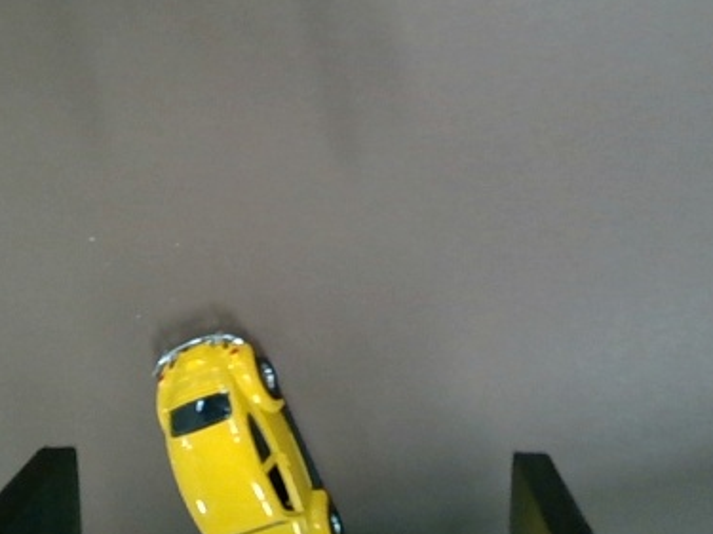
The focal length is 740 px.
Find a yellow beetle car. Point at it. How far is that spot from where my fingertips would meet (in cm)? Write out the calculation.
Where the fingertips would meet: pixel (302, 468), depth ≈ 16.4 cm
Yellow beetle car: pixel (244, 458), depth ≈ 27.4 cm
Ahead = object depth - fingertip depth = 27.4 - 16.4 = 11.0 cm
Right of the fingertips ≈ -2.9 cm
Down from the fingertips ≈ 3.7 cm
Total distance = √(ahead² + right² + down²) = √(11.0² + (-2.9)² + 3.7²) = 12.0 cm
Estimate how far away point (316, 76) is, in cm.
27.8
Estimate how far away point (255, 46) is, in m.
0.279
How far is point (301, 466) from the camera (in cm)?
29.6
